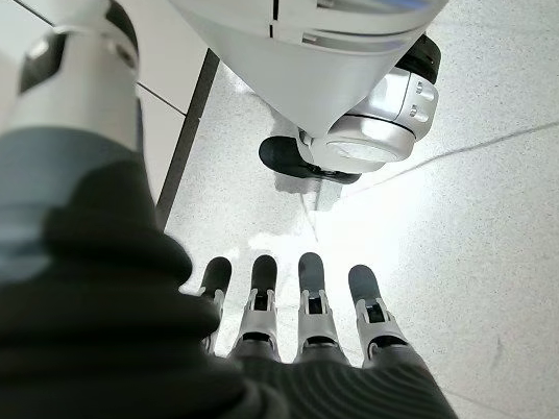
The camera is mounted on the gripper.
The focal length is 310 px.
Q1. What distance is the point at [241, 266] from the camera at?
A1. 0.614 m

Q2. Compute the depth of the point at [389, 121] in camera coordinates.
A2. 0.264 m

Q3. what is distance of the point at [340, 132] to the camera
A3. 0.268 m

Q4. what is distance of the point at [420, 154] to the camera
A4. 0.572 m

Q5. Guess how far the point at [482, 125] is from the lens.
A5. 0.558 m

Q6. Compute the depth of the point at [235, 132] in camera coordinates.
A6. 0.616 m

